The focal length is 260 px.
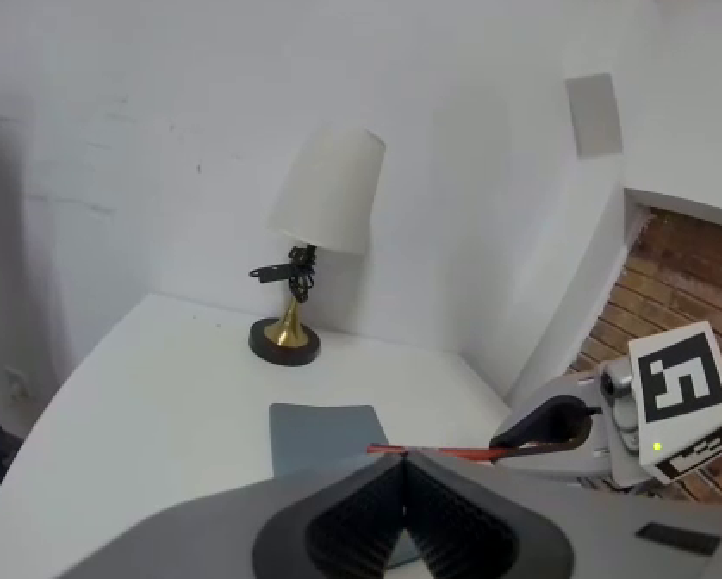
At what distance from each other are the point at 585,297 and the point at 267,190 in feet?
2.82

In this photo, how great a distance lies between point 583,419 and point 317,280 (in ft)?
1.71

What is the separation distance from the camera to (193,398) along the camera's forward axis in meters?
0.30

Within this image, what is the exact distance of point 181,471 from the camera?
0.20m

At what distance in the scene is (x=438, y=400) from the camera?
18.64 inches

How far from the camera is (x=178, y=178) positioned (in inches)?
17.63

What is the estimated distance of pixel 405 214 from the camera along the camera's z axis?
569mm

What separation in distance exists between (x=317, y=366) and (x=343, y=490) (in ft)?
1.37

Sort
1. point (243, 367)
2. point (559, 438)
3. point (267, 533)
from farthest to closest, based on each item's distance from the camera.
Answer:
point (243, 367) > point (559, 438) > point (267, 533)

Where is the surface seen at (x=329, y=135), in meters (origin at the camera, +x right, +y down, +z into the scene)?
(-0.048, -0.216, 0.345)

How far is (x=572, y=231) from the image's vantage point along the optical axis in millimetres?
584

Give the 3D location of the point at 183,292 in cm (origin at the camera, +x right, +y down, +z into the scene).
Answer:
(-37.7, -0.1, 51.3)

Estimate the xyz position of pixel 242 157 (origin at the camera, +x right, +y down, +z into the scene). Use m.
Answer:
(-0.229, -0.251, 0.465)

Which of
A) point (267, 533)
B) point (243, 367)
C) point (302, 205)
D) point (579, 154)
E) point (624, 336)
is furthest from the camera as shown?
point (579, 154)

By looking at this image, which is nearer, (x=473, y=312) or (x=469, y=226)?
(x=469, y=226)

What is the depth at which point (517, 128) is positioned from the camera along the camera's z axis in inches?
21.56

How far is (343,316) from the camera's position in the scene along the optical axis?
61.4 centimetres

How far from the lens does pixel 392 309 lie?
63.8 cm

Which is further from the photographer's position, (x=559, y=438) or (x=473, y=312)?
(x=473, y=312)

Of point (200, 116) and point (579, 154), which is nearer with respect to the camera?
point (200, 116)

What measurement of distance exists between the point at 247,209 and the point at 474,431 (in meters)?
0.61

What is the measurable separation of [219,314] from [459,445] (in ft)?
1.70

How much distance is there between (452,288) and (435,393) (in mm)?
290
